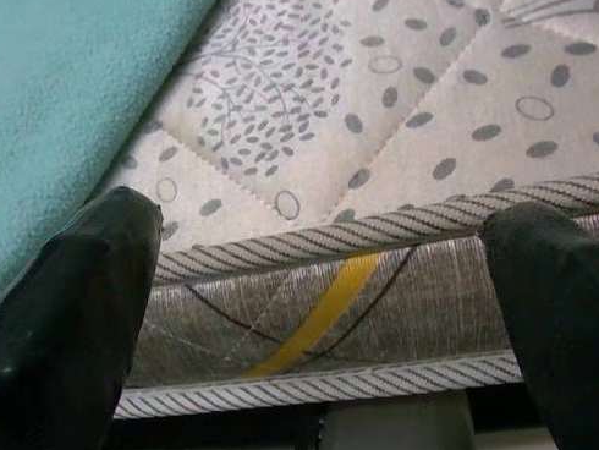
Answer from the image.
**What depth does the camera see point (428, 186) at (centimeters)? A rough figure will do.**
16 cm

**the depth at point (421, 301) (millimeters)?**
162 mm

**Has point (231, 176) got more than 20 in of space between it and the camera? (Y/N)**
N

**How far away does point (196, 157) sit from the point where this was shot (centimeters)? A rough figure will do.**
19 cm

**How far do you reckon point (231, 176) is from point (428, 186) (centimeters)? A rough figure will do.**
7 cm

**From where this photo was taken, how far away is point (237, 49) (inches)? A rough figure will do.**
8 in

